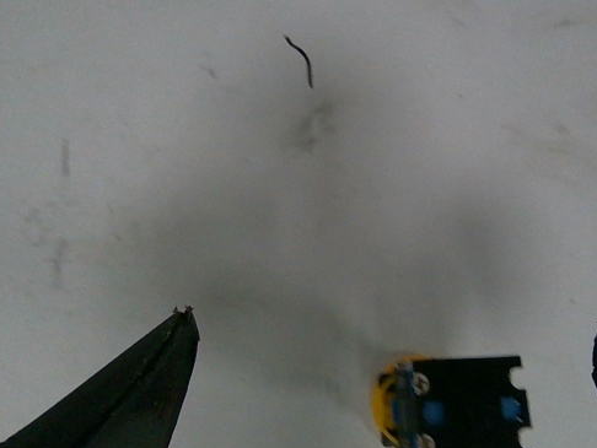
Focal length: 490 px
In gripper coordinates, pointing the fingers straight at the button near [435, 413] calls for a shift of 1.6 centimetres right and 4.5 centimetres down.
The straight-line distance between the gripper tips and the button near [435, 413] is 4.9 centimetres.
